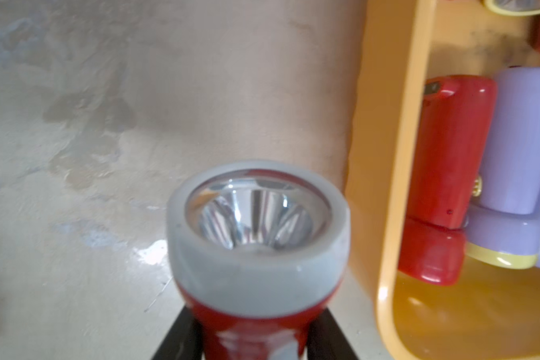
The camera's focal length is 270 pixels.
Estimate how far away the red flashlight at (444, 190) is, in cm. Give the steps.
Actual size ≈ 12.3 cm
Opposite edges: (430, 282), (463, 75)
Size in pixels = √((463 − 430)² + (282 − 75)²) = 210 px
Depth = focal length × actual size ÷ size in pixels = 270 × 12.3 ÷ 210 = 15.8 cm
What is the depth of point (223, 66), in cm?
16.1
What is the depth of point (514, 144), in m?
0.173
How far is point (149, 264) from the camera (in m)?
0.174
